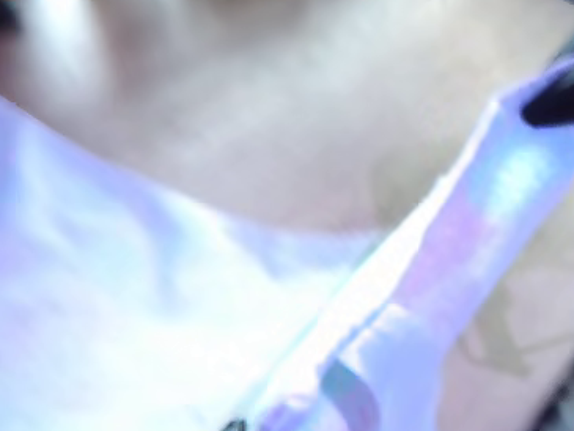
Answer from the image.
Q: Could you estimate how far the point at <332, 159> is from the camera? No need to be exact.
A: Somewhere near 20 inches.
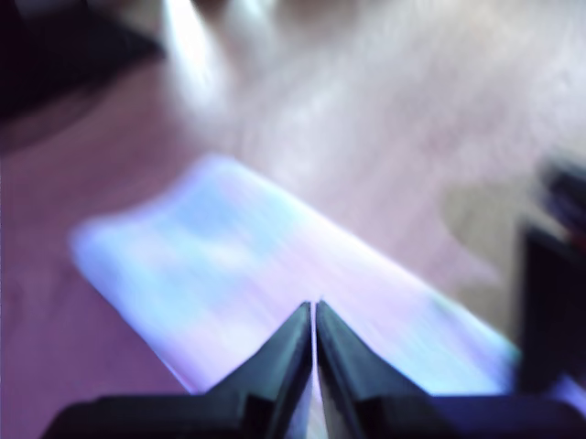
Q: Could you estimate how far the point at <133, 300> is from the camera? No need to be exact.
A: Somewhere near 9 inches.
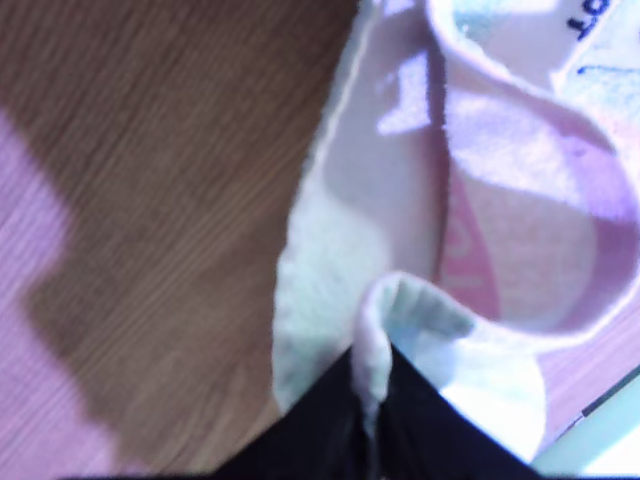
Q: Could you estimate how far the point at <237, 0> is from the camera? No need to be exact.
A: Somewhere near 6 inches.
